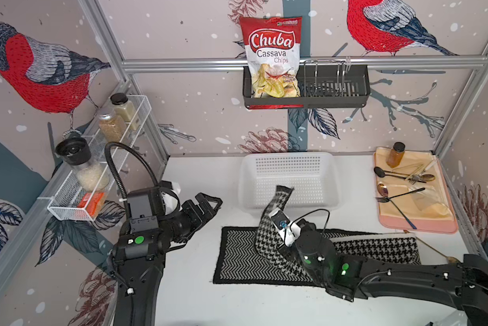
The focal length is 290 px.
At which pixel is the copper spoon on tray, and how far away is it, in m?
(381, 188), 1.089 m
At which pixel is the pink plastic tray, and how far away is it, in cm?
(418, 197), 107.9 cm
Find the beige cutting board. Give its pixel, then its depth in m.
(416, 187), 1.109 m
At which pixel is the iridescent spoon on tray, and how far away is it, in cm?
(425, 176), 113.7 cm
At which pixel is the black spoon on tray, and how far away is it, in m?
(379, 171), 1.153 m
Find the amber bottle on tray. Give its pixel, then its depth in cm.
(394, 157), 114.6 cm
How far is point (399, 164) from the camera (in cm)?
117.7
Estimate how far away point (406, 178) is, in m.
1.120
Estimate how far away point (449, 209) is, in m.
1.033
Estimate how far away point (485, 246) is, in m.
0.995
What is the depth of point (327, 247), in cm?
56.4
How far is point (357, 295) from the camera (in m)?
0.577
